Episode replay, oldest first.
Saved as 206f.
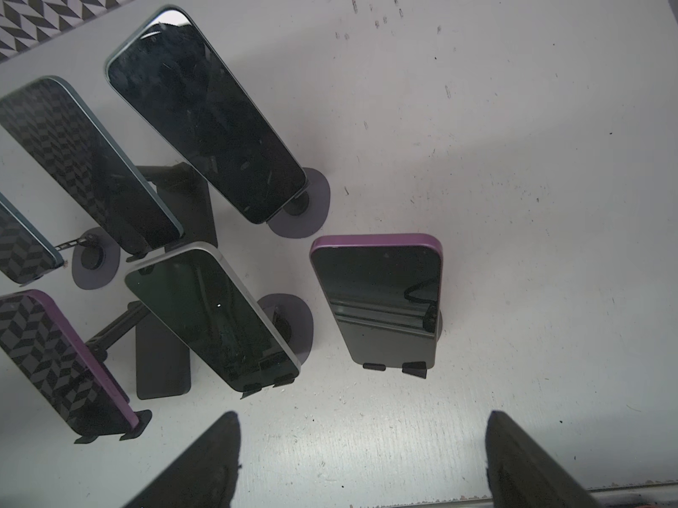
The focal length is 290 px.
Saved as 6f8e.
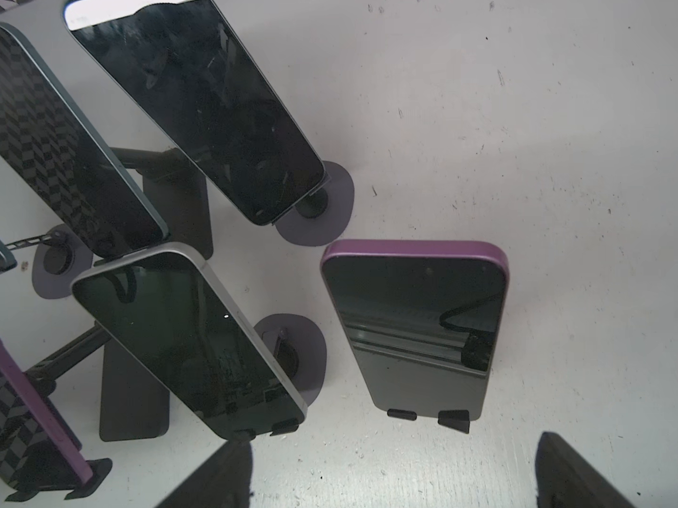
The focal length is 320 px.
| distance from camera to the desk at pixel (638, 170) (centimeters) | 23.1 |
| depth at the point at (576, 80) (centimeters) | 26.5 |
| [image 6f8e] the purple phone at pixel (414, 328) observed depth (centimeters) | 13.3 |
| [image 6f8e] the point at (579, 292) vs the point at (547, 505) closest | point at (547, 505) |
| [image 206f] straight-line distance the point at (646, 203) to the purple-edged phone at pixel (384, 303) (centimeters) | 28.2 |
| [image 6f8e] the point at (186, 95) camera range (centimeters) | 21.2 |
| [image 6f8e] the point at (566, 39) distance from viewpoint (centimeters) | 27.7 |
